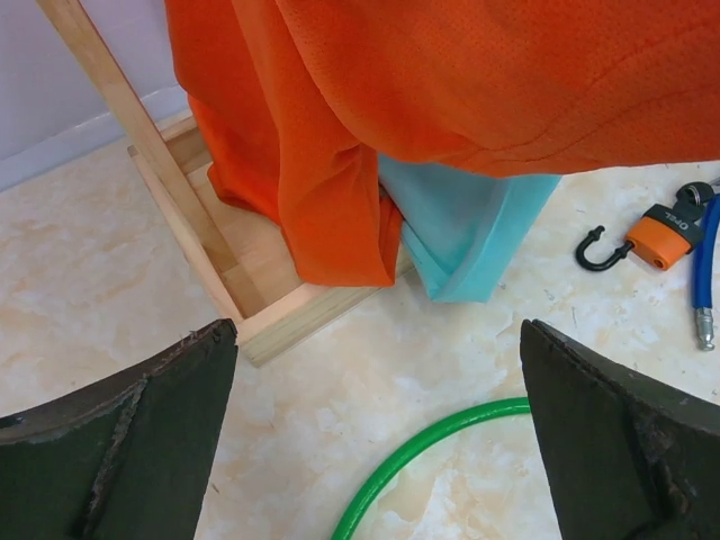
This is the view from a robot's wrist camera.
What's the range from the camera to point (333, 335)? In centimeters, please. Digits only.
39.1

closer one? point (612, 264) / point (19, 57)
point (612, 264)

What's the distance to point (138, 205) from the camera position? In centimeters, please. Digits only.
48.4

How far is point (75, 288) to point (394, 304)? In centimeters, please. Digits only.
28.7

